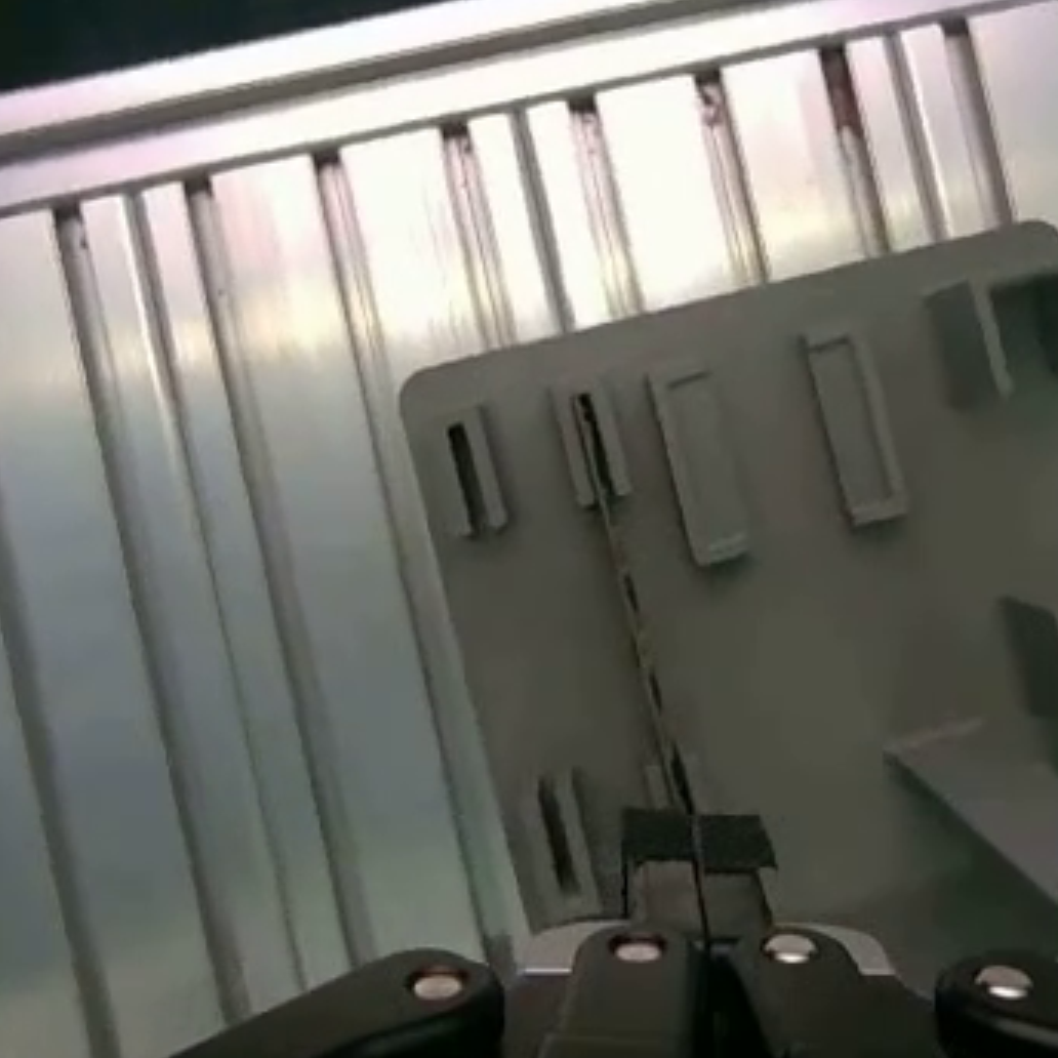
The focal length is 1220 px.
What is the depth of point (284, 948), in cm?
35.9
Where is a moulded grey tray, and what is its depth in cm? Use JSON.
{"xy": [924, 656], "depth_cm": 36.2}
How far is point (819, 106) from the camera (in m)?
0.375
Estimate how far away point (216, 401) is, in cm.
36.6
